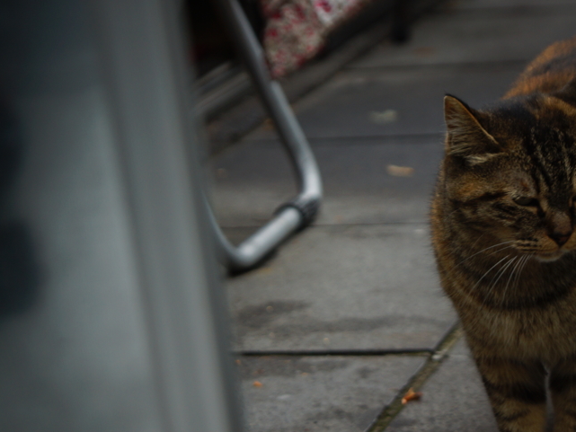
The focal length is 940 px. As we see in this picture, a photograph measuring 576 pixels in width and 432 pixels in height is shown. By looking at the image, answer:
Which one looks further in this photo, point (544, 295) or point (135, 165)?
point (544, 295)

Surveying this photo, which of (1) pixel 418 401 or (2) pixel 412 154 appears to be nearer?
(1) pixel 418 401

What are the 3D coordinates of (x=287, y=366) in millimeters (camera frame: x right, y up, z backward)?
(-3, -564, -3505)

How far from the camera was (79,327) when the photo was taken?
1.34 m

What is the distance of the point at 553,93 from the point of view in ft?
8.63

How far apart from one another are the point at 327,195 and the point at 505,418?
2754 millimetres

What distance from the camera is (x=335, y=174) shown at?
5441 mm

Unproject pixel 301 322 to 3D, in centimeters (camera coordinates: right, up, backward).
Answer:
(6, -44, -386)

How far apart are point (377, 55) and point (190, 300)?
6694mm

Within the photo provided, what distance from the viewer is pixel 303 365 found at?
3498 millimetres

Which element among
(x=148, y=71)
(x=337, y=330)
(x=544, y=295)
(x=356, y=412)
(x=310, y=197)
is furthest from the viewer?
(x=310, y=197)

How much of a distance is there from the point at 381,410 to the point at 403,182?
2254 millimetres

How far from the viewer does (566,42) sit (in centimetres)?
332

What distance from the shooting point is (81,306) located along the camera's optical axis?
4.38 feet

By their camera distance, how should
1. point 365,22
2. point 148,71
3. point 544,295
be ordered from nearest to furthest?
point 148,71 < point 544,295 < point 365,22

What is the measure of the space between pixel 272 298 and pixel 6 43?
2.91 metres

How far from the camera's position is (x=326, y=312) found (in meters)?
3.92

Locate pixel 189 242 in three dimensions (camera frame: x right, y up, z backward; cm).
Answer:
(-13, -3, -126)

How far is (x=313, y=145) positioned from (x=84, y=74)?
4.71 meters

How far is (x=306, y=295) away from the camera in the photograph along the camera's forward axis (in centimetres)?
410

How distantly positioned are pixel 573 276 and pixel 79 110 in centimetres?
159

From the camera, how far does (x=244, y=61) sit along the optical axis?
15.3 ft
